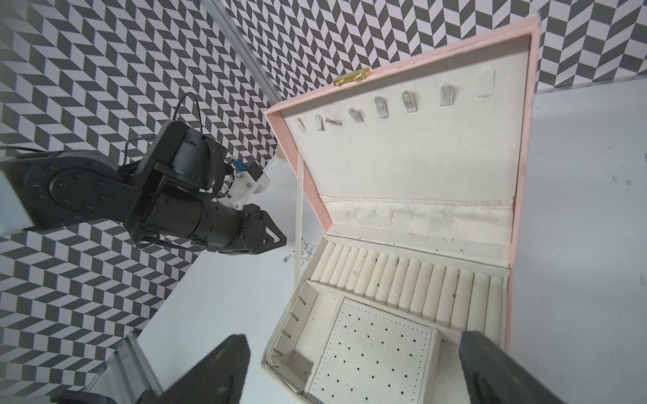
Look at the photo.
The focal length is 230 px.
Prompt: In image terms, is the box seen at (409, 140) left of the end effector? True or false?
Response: False.

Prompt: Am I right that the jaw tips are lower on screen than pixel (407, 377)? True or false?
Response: False.

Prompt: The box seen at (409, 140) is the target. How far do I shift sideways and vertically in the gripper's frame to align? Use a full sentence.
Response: Aligning the claw with the box seen at (409, 140) in the tool frame takes 6.2 cm to the right and 4.7 cm up.

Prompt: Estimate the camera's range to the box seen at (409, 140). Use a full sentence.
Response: Measured from the camera, the box seen at (409, 140) is 20.5 cm away.

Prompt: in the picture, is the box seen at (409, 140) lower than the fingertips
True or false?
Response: False.

